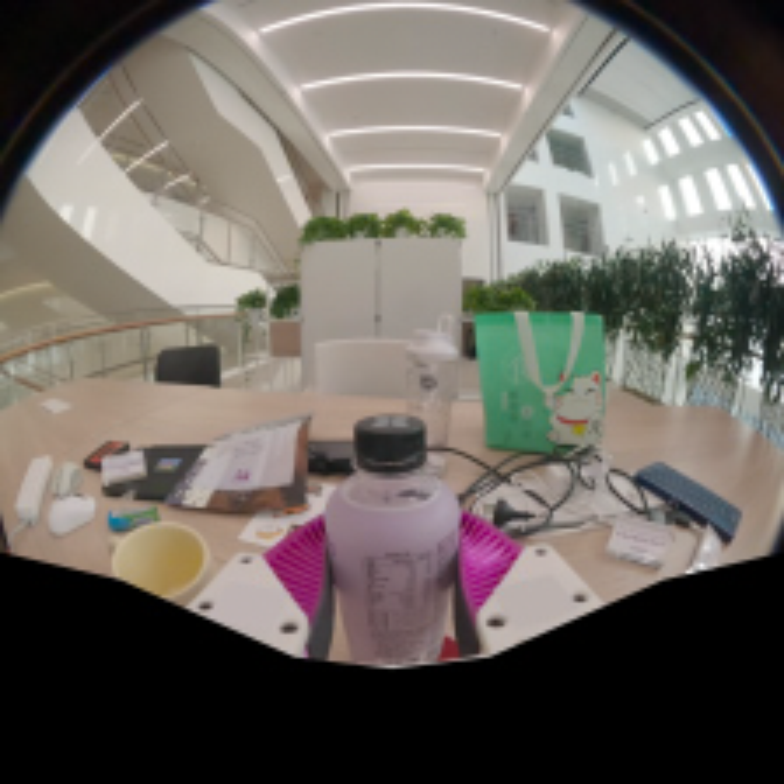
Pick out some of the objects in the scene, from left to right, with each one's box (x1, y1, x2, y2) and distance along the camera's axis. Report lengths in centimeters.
1. black chair: [154, 346, 220, 388]; 130.6 cm
2. green plant: [234, 287, 266, 340]; 292.3 cm
3. green plant: [270, 284, 301, 318]; 303.3 cm
4. green plant: [301, 217, 346, 245]; 269.9 cm
5. white cabinet: [301, 238, 462, 388]; 276.6 cm
6. white chair: [315, 340, 406, 399]; 98.6 cm
7. green plant: [346, 214, 382, 238]; 271.2 cm
8. green plant: [382, 210, 427, 238]; 269.0 cm
9. clear plastic bottle: [406, 315, 458, 476]; 49.3 cm
10. green plant: [427, 214, 466, 238]; 268.2 cm
11. green plant: [462, 280, 536, 315]; 272.2 cm
12. green gift bag: [476, 312, 606, 452]; 48.4 cm

